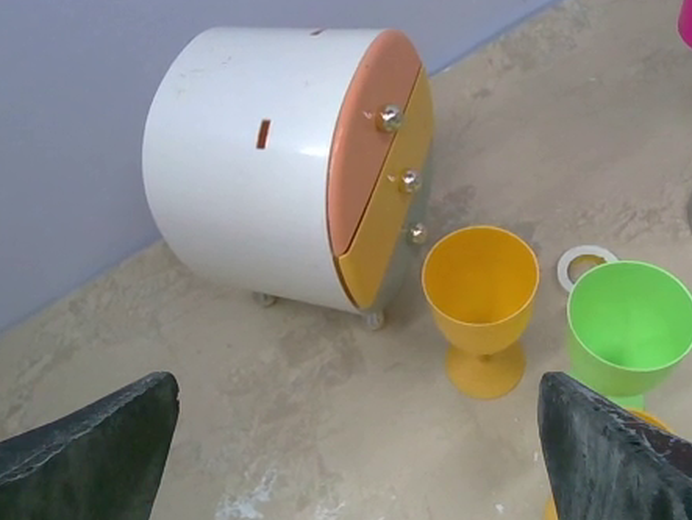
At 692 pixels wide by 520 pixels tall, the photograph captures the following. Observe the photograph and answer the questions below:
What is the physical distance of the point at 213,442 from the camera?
23.13 inches

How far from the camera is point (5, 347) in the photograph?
0.71 meters

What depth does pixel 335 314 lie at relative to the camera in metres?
0.64

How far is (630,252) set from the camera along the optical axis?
1.953ft

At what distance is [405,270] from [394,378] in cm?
10.6

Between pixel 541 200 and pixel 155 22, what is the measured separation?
0.43 meters

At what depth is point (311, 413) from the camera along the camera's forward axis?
1.909ft

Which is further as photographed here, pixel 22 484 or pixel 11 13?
pixel 11 13

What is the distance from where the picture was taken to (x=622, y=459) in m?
0.09

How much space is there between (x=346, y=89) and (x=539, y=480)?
355mm

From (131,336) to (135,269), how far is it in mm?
91

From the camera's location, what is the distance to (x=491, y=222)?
0.65m

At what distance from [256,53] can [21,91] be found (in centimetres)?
24.2

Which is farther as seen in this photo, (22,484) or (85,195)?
(85,195)

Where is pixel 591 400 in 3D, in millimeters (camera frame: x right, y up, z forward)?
(49, -28, 117)

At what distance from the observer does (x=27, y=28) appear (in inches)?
21.58

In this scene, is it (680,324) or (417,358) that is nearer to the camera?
(680,324)

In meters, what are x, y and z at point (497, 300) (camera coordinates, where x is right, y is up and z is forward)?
(0.126, -0.034, 0.498)

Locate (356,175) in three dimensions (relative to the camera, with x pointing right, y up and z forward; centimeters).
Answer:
(0.9, 6.2, 45.6)

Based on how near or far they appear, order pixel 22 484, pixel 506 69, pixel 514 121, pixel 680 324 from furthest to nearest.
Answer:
pixel 506 69
pixel 514 121
pixel 680 324
pixel 22 484

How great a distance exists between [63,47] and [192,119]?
0.19 m

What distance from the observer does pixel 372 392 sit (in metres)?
0.58

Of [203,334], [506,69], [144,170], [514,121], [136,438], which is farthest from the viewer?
[506,69]
